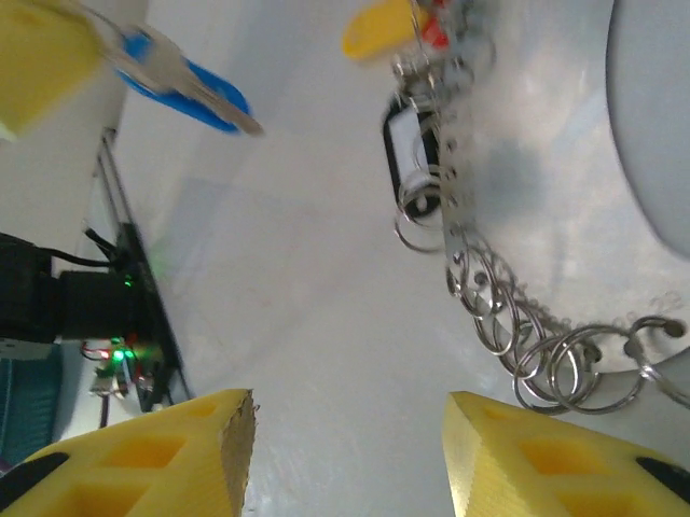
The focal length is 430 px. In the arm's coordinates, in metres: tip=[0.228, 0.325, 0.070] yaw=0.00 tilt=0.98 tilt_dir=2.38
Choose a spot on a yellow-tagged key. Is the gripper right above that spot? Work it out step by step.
Yellow-tagged key: pixel (382, 27)
Going straight down, the gripper lands at: (484, 383)
Offset right in the image ≈ -0.033 m
Offset up in the image ≈ 0.136 m
Image right, in the arm's axes = (cos(yaw), sin(yaw)) = (cos(0.00), sin(0.00)) = (1.000, 0.000)
Image up, in the arm's axes = (-sin(yaw), cos(yaw)) = (0.000, 1.000)
Move = offset right × image right + offset up × image up = -0.033 × (1.000, 0.000) + 0.136 × (0.000, 1.000) = (-0.033, 0.136) m
Goal = tip + move = (0.228, 0.325) + (-0.033, 0.136) = (0.195, 0.461) m
Distance to move = √((-0.033)² + 0.136²) = 0.140 m
Lined up (within 0.02 m)? 0.140 ≥ 0.02, so no
